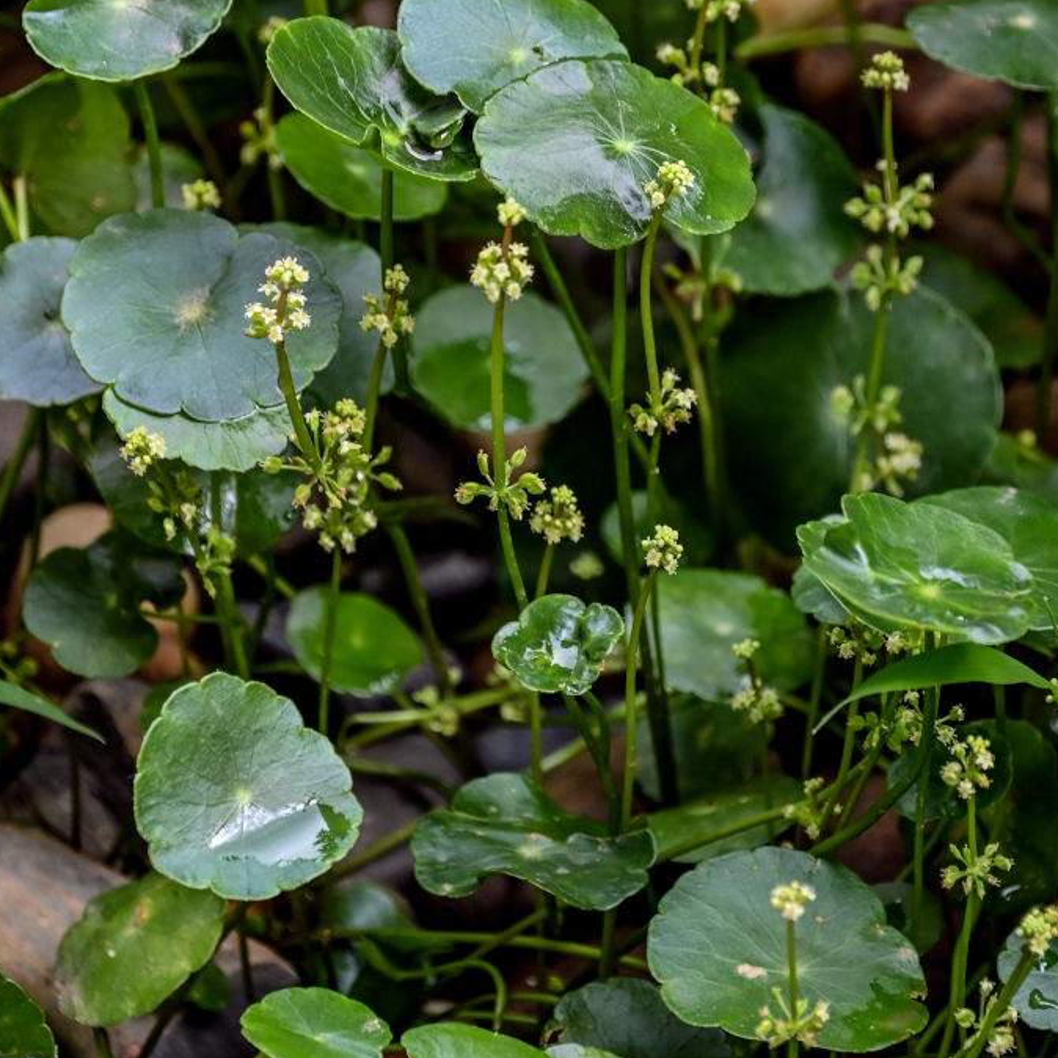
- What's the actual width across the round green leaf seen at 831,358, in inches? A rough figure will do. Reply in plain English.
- About 2 inches, judging by the image.
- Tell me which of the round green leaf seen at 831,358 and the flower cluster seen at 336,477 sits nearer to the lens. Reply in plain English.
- The flower cluster, it seems.
